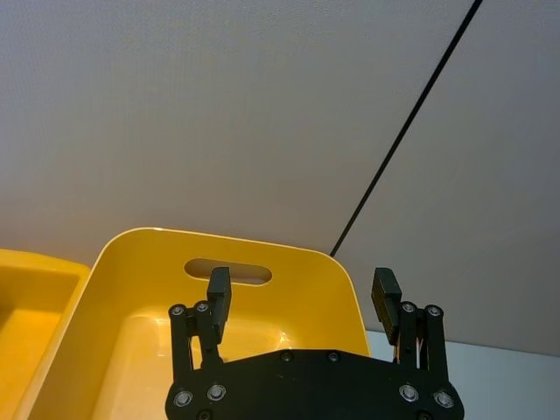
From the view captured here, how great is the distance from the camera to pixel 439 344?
131 millimetres

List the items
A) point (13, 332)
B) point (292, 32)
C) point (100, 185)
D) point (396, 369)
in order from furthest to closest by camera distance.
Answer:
point (13, 332) → point (100, 185) → point (292, 32) → point (396, 369)

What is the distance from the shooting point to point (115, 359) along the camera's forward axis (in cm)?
30.7

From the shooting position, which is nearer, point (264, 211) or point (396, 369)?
point (396, 369)

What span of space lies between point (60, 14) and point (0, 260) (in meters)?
0.201

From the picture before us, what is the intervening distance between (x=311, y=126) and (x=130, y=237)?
0.545 ft

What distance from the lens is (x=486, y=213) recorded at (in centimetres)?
27.4

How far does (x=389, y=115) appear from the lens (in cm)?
21.8

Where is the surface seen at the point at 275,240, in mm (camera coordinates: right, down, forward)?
(-6, 26, 300)

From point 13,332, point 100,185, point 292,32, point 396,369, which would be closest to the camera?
point 396,369

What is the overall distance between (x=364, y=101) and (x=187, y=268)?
211 mm

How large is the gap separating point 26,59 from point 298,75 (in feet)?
0.514

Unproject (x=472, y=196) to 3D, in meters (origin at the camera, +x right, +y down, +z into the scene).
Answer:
(0.146, -0.010, 0.262)

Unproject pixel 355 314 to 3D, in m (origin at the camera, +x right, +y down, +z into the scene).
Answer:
(0.060, 0.085, 0.278)

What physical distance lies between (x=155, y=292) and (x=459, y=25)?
31.5cm

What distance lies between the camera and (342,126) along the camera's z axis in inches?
8.81

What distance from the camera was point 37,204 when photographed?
272 millimetres

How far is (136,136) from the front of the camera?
0.752 feet

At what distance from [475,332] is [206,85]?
408 millimetres

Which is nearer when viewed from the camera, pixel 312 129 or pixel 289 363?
pixel 289 363

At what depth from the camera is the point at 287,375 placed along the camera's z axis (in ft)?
0.374

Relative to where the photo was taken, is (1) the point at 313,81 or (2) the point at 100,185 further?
(2) the point at 100,185

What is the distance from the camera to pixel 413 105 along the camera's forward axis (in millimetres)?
213
